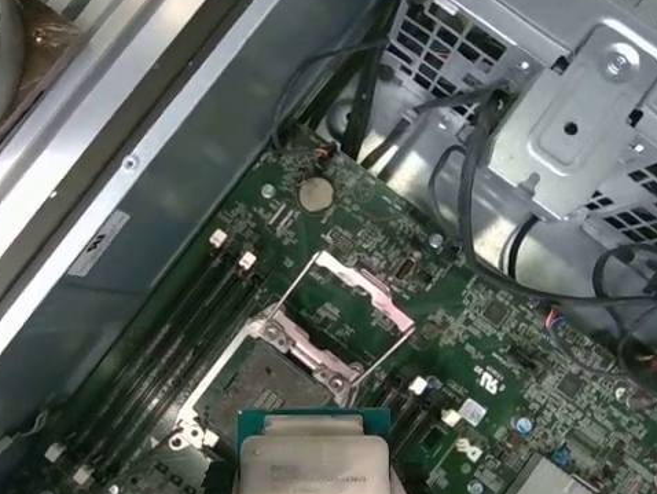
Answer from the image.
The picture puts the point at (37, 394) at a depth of 26.0 centimeters.
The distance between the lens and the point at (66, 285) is 19.8 centimeters.
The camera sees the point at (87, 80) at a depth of 34.3 centimeters.
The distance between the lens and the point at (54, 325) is 21.3 centimeters.
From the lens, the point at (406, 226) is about 32.1 centimeters away.
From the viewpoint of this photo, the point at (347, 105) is 34.2 centimeters away.
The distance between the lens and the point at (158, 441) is 29.7 centimeters.
